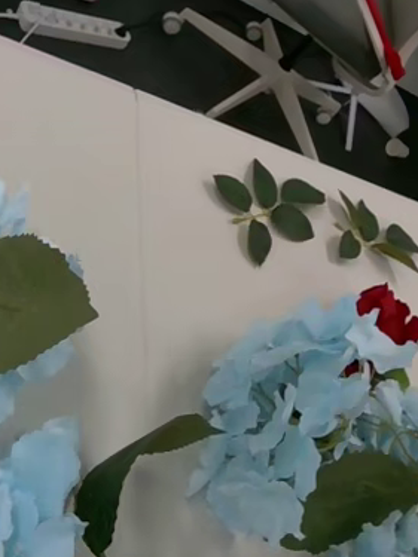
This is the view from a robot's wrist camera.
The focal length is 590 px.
How far do you reckon the spot at pixel [85, 455] is from the spot at pixel [225, 266] in m? Number only.
Answer:
0.202
Could you estimate how far the spot at pixel [130, 8] is from the camera in m? Number only.
Answer:
1.807
delta depth the spot at pixel [322, 205] vs the spot at pixel [85, 455] in m? Number only.
Answer:
0.254
Which is at a greater distance from the camera, the spot at pixel [63, 131] or the spot at pixel [301, 72]?
Answer:
spot at pixel [301, 72]
Please tell me the depth of the spot at pixel [225, 266] as seen from the camera. Use m. Number only.
Answer:
0.500
